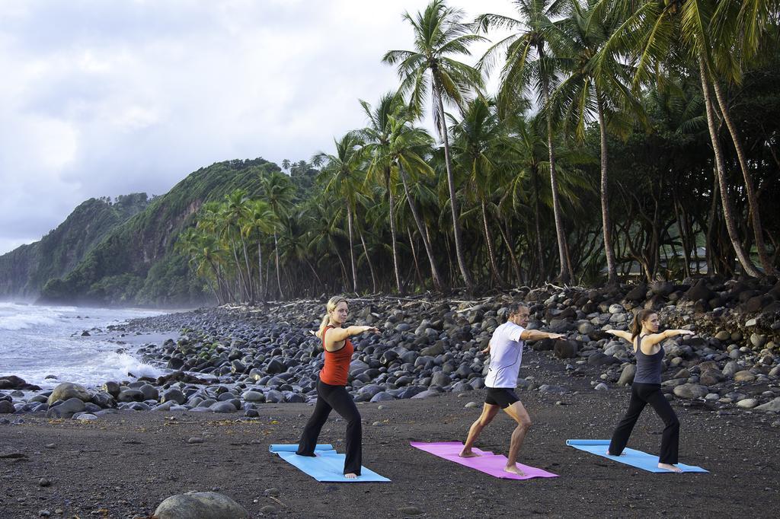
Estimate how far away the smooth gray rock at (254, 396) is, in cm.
1072.7
